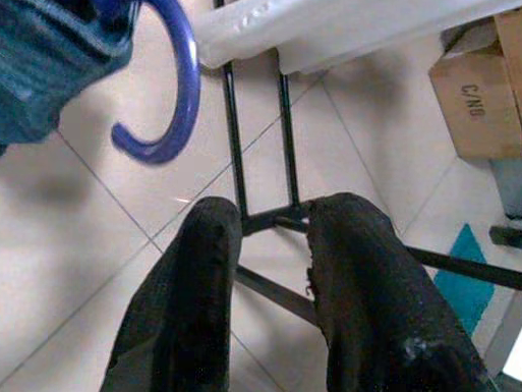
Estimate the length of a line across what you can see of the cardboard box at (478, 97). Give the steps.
Actual size ≈ 19.6 cm
Edge pixels: (442, 109), (510, 88)
Size in the image = √((510 − 442)² + (109 − 88)²) = 71 px
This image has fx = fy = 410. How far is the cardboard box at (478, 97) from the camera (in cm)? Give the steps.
Distance from the camera = focal length × actual size ÷ size in the image = 410 × 19.6 ÷ 71 = 113.2 cm
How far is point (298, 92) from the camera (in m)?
0.915
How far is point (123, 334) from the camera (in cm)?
7.0
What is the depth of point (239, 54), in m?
0.693
